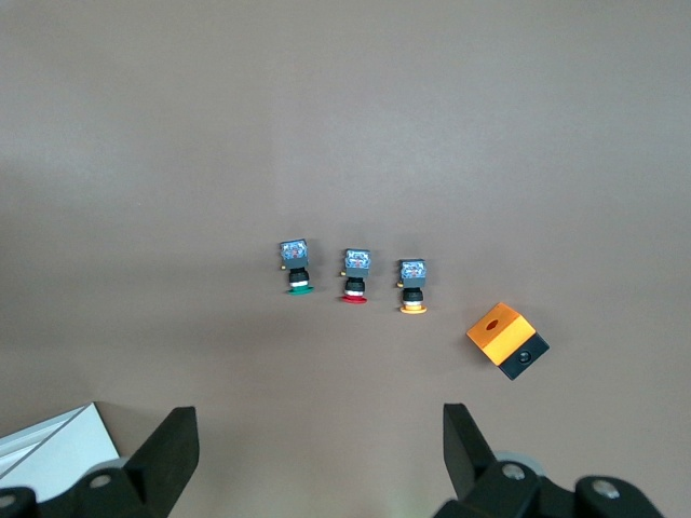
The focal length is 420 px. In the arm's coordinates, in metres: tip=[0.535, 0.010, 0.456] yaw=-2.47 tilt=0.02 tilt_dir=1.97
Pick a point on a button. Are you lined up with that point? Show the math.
Button: at (294, 264)
Where the gripper would land: (339, 260)
Offset right in the picture: about -0.063 m
Offset up in the picture: about -0.002 m
Picture right, in the arm's axes = (cos(yaw), sin(yaw)) = (cos(-2.47), sin(-2.47)) = (-0.783, -0.622)
Picture up, in the arm's axes = (-sin(yaw), cos(yaw)) = (0.622, -0.783)
Move = offset right * picture right + offset up * picture up = -0.063 * (-0.783, -0.622) + (-0.002) * (0.622, -0.783) = (0.048, 0.041) m
Goal = tip + move = (0.535, 0.010) + (0.048, 0.041) = (0.583, 0.051) m
Length of the move = sqrt(0.048^2 + 0.041^2) = 0.063 m
Lined up (within 0.02 m)? 0.063 >= 0.02, so no
